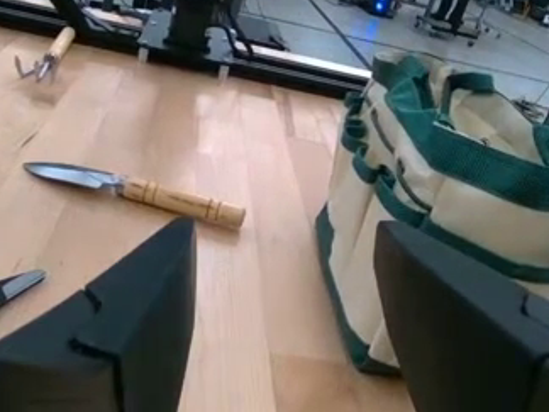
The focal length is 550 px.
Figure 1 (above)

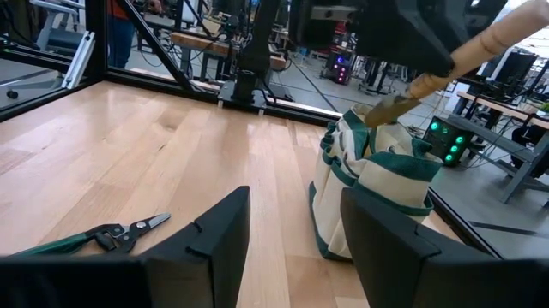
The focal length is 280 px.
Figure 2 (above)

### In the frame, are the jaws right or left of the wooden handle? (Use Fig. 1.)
right

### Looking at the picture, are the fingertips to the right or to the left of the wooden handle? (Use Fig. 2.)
left

